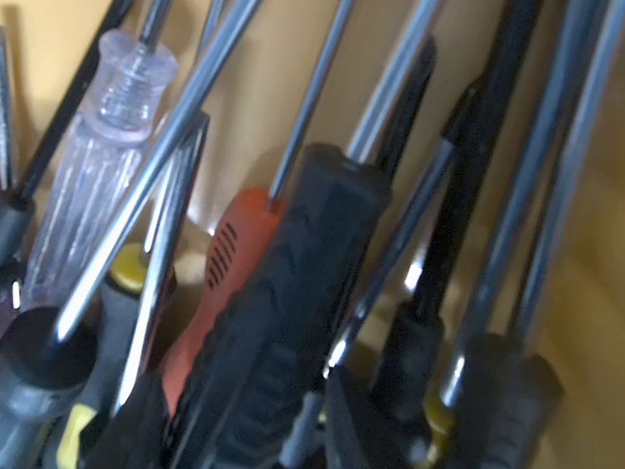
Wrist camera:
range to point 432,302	0.114 m.
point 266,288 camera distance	0.081 m.
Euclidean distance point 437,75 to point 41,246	0.098 m.
